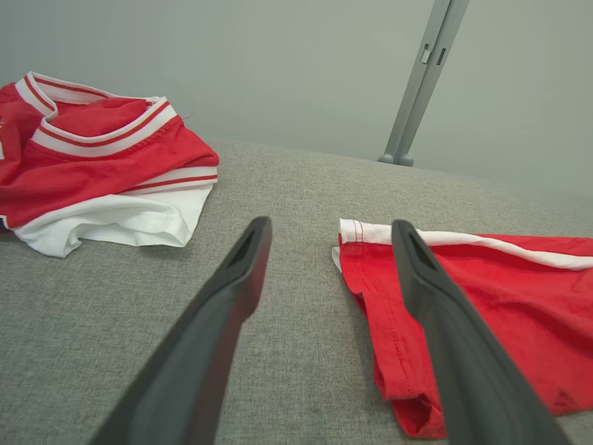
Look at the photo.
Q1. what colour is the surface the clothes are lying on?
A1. it's grey.

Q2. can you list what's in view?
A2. two red and white garments, gripper fingers, a grey surface, a metal post

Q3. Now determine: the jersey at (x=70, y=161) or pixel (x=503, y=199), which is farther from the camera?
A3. Pixel (x=503, y=199).

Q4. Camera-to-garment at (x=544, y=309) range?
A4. 20.3 cm.

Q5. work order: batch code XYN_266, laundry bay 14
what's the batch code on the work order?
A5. XYN_266

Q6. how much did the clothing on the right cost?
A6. i can't tell the price from a photo.

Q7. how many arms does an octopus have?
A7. an octopus has eight arms.

